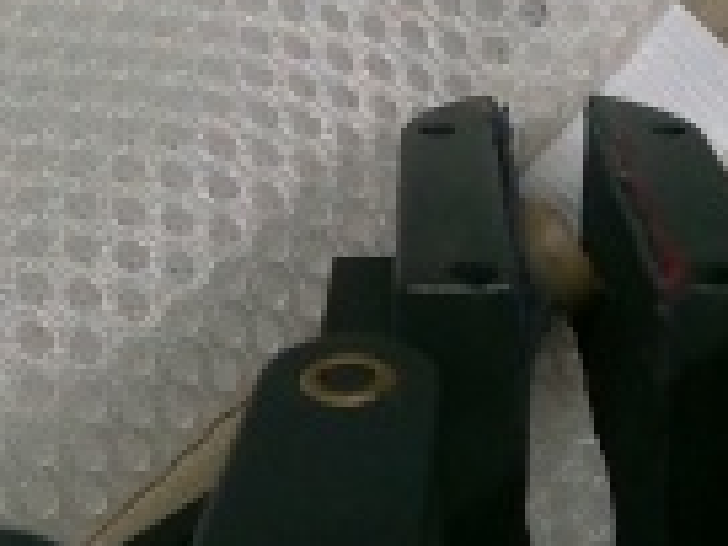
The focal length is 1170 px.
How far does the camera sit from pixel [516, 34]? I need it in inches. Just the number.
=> 3.9
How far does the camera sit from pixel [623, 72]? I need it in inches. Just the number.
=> 3.8
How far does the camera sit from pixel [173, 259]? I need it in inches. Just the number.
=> 3.7
